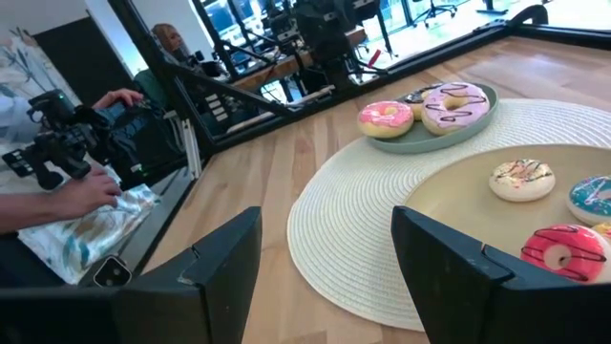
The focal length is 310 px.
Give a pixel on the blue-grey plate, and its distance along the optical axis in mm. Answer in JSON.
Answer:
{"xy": [422, 143], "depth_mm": 397}

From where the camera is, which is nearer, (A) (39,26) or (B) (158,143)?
(B) (158,143)

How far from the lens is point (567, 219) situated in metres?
0.238

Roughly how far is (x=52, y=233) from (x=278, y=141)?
2534 millimetres

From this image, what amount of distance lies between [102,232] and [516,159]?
122.49 inches

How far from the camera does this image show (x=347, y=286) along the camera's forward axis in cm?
28.0

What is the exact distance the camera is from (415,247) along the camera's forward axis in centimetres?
9.2

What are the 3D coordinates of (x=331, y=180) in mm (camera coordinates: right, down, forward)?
(41, 11, 447)

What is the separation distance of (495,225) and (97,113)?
0.831 metres

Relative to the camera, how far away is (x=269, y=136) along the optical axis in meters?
0.734

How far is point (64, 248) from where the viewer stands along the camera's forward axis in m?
2.373

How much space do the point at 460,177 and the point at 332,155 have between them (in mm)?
233

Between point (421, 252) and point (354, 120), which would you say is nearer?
point (421, 252)

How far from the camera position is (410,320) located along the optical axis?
0.751ft

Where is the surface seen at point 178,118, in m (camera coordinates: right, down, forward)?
(-0.305, -0.132, 0.756)

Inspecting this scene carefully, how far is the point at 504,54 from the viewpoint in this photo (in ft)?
1.875

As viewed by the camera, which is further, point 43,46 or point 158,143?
point 43,46

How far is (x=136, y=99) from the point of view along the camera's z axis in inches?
31.02
